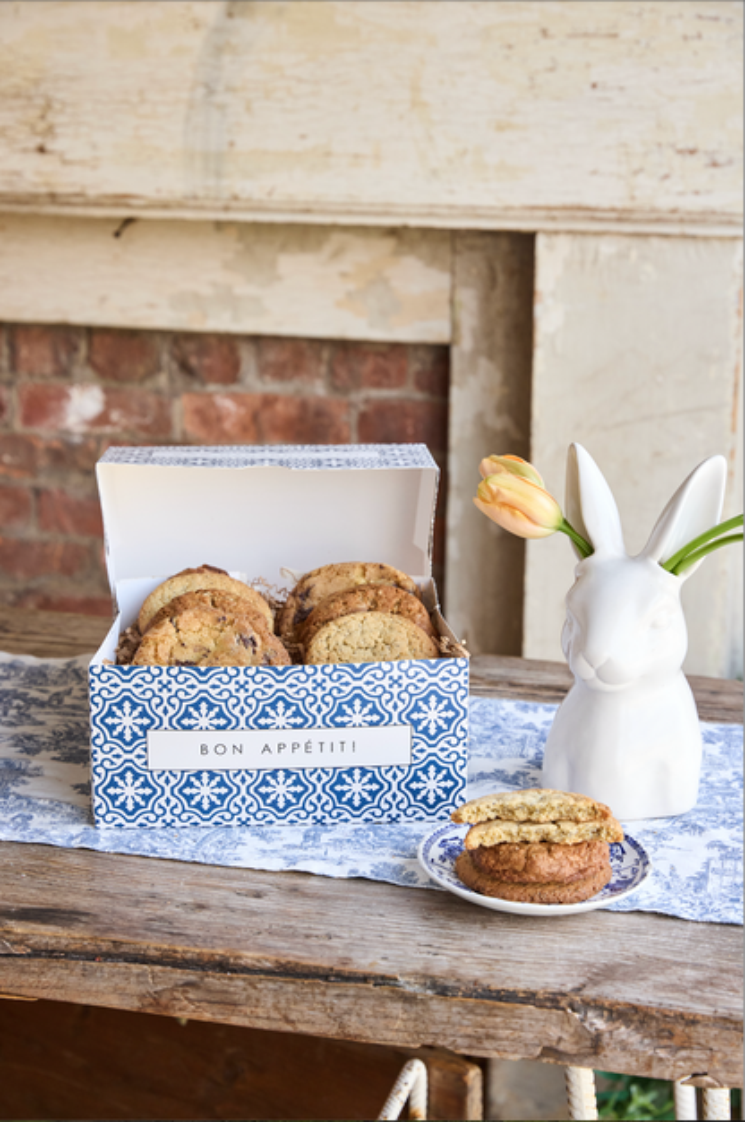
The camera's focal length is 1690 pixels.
**Question:** Based on this photo, what's the distance between the white bakery box at (273, 707) and the box lid at (265, 509)? Answer in centimeters.
**Answer:** 25.8 cm or so.

**Question:** Measure the straight-line distance from the blue and white patterned plate at (613, 891) to the white ceramic rabbit vase at (629, 653). Answer in centimeters.
**Answer:** About 13.2 cm, straight-line.

**Question:** closest to cam between the white ceramic rabbit vase and the box lid?
**Answer:** The white ceramic rabbit vase, by the look of it.

**Question:** Can you tell me whether the spot at (11, 690) or the spot at (122, 742) is closer to the camera?
**Answer:** Looks like the spot at (122, 742).

**Question:** For this image, determine the depth of the white bakery box at (273, 707). Answer in centimeters.
**Answer:** I'd estimate 93.3 cm.

**Question:** What's the camera's distance to the spot at (113, 900)? Answer in centimeters.
**Answer:** Its depth is about 89.2 cm.

**Question:** What's the camera's distance to the blue and white patterned plate? Answer in centimeters.
**Answer:** The camera is 87.8 cm from the blue and white patterned plate.

**Question:** Find the distance between the spot at (398, 27) and the camera. Answer in centimeters.
**Answer:** The depth is 141.7 cm.

